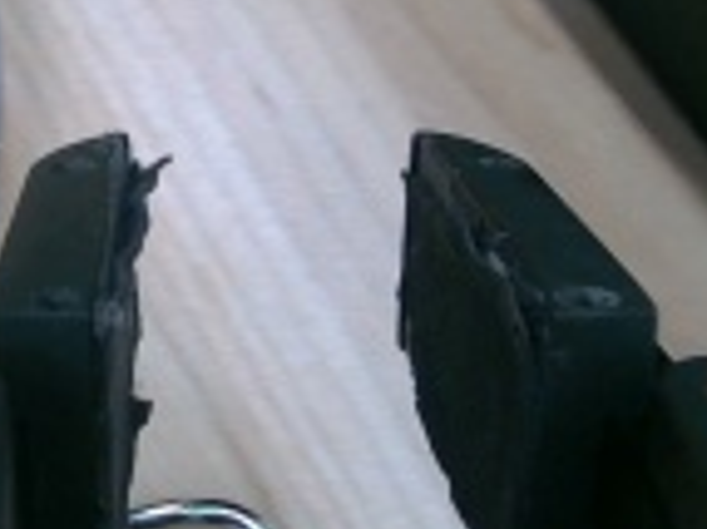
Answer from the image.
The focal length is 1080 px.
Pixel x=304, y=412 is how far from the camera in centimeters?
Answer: 16.4 cm, roughly.
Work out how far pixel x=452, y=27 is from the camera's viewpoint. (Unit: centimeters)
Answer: Depth: 18.8 cm.
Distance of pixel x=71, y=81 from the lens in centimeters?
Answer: Around 17.3 cm.
